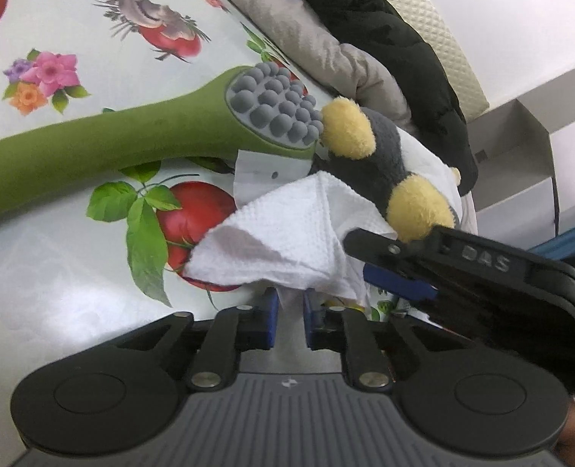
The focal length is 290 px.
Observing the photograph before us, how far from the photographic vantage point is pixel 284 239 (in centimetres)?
15.8

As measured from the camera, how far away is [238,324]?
92mm

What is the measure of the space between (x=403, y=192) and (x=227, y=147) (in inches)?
4.99

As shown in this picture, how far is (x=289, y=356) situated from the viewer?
0.169m

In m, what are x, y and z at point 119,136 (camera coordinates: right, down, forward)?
(-0.079, -0.045, 0.111)

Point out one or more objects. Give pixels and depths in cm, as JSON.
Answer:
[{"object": "tablecloth", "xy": [63, 237], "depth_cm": 9.7}, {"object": "massager", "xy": [113, 141], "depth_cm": 10.9}, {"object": "plush", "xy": [371, 157], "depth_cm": 23.4}, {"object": "white dimpled towel", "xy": [291, 226], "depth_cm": 16.7}]

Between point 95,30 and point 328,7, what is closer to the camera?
point 95,30

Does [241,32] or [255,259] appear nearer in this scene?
[255,259]

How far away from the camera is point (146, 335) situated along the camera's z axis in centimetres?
7.7

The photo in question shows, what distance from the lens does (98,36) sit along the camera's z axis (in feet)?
0.435

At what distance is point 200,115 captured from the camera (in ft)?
0.487

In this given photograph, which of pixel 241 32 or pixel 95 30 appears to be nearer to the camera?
pixel 95 30

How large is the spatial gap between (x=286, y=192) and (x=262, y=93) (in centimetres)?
7.0

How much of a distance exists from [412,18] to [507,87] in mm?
861

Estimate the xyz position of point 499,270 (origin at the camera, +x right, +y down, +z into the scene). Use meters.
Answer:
(0.094, 0.017, 0.100)

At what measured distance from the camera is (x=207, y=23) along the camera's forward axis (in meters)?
0.231

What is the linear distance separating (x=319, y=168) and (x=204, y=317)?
196 millimetres

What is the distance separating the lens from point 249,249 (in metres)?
0.149
